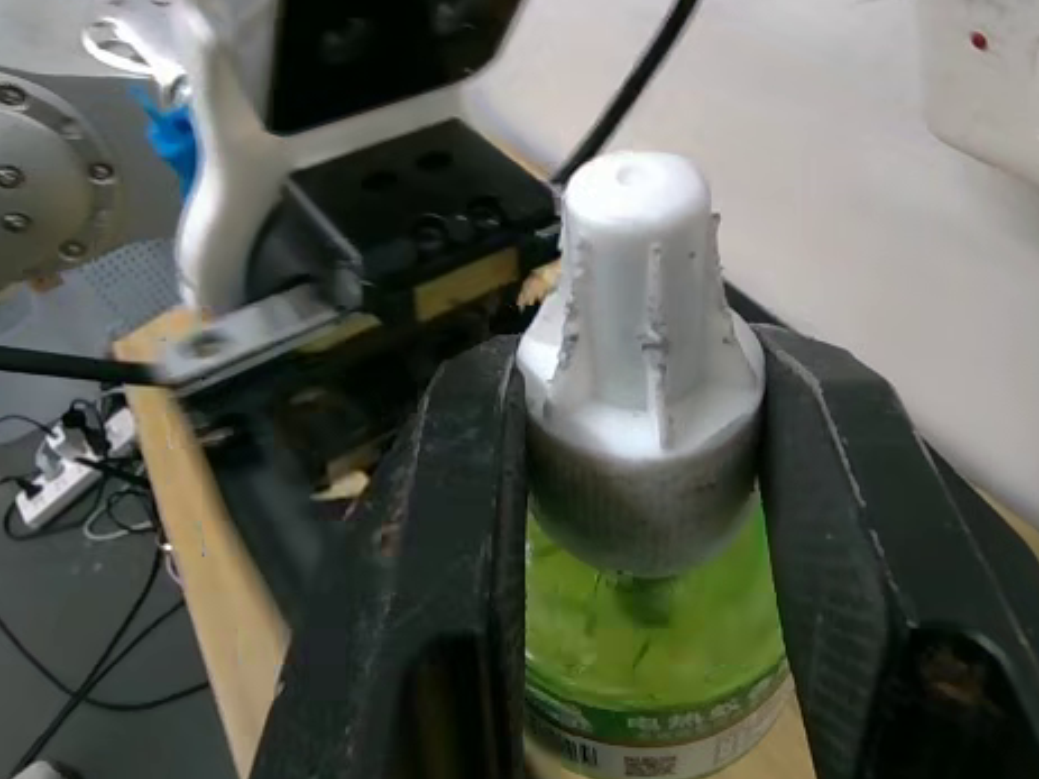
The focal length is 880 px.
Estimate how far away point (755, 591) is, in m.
0.098
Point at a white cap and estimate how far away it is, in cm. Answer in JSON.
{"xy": [638, 360], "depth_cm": 8.2}
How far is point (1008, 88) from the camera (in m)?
0.211
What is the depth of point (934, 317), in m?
0.331
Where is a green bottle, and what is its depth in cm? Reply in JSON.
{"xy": [658, 674], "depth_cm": 9.8}
